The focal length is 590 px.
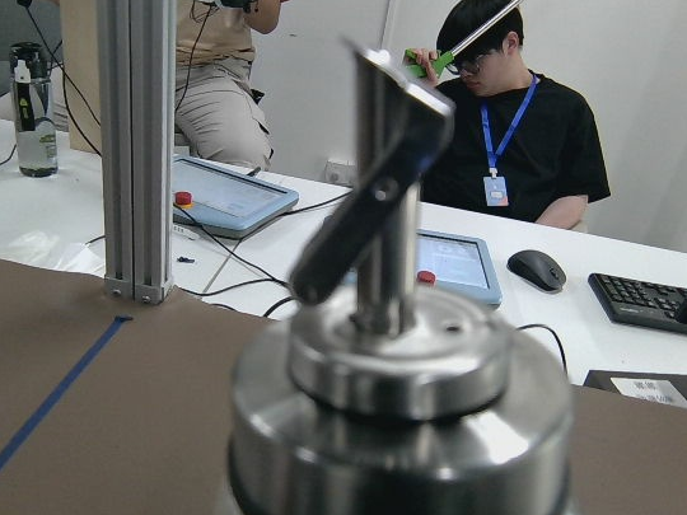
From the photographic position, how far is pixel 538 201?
5.264 ft

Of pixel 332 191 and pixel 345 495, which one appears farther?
pixel 332 191

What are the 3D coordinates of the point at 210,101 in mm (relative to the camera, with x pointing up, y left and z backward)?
(396, 337, -1482)

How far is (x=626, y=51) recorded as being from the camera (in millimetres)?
2234

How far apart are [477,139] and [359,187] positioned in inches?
61.40

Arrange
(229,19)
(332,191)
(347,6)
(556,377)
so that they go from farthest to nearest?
(347,6)
(229,19)
(332,191)
(556,377)

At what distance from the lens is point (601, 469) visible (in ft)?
1.728

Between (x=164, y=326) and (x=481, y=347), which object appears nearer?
(x=481, y=347)

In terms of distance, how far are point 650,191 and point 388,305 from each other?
261.9 cm

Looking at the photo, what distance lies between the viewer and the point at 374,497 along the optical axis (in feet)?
0.461

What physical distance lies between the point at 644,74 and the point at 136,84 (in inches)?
88.75

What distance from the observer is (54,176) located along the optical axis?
3.677ft

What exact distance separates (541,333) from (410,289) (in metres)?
0.787

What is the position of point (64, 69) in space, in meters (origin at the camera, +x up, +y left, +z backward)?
(0.386, 0.572, -1.189)

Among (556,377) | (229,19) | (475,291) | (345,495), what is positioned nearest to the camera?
(345,495)

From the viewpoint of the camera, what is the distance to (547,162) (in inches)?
62.79

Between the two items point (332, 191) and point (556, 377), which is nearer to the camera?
point (556, 377)

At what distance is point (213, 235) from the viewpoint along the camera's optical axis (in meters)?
1.004

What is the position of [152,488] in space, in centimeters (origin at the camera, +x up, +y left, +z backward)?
(-17.3, 14.3, -43.3)

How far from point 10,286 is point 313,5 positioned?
1.965 m

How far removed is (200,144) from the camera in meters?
1.435

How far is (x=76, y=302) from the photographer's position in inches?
24.09

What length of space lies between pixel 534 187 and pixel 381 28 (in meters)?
1.069
